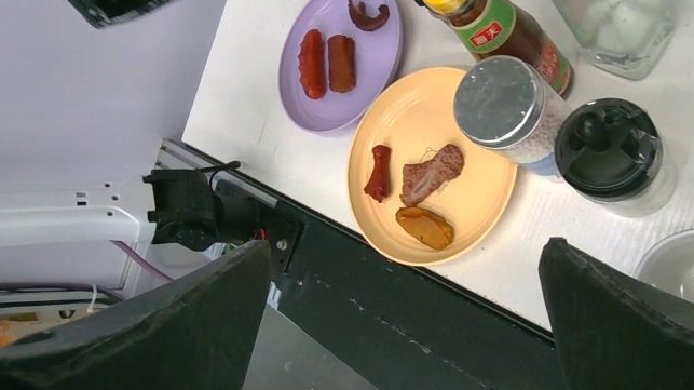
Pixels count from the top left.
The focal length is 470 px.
What would you say the width of the silver-lidded can located at [511, 111] is (metres)?
Answer: 0.071 meters
Let me check the distance from the yellow plate located at [409, 122] to the silver-lidded can located at [511, 111]. Answer in metres.
Answer: 0.232 meters
